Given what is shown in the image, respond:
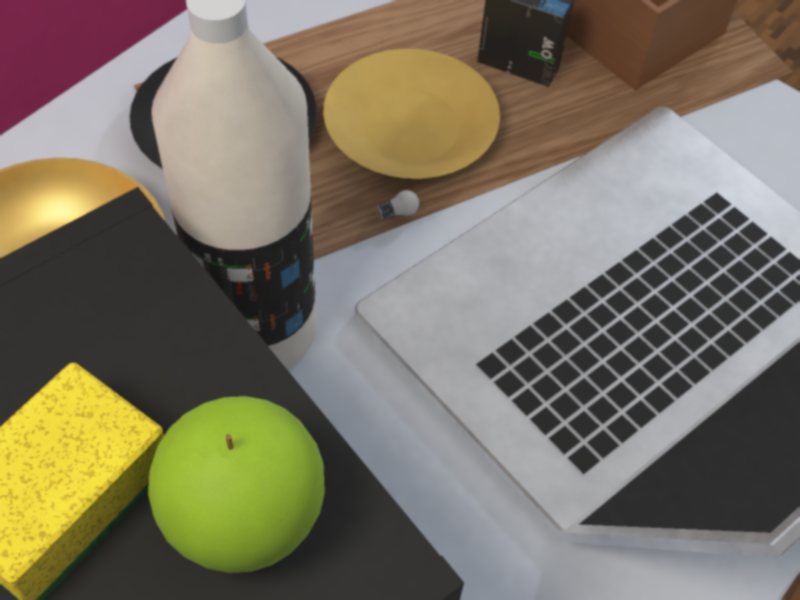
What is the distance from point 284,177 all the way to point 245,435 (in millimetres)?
208

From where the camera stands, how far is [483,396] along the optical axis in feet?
2.571

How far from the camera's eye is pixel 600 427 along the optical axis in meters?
0.773

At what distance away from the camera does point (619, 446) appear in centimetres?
76.6

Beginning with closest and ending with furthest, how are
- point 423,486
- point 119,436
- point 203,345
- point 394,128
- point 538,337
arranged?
point 119,436
point 203,345
point 423,486
point 538,337
point 394,128

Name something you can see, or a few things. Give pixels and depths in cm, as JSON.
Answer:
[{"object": "bulb", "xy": [399, 205], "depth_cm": 87.3}]

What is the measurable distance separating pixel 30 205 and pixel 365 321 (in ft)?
0.922

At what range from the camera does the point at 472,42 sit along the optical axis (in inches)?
39.46

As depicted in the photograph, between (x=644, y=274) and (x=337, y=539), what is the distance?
16.28 inches

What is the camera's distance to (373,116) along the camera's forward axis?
0.941 m

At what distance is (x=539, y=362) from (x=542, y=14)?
0.304m

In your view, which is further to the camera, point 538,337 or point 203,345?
point 538,337

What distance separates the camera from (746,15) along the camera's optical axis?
2.322m

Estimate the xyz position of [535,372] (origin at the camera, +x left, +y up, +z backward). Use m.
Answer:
(-0.098, -0.052, -0.795)

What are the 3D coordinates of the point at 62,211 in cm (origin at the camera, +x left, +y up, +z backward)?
(26.5, 6.9, -86.4)

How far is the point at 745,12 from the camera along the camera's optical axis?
232.7 cm

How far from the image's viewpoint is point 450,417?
0.779 metres

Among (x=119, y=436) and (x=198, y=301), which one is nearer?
(x=119, y=436)
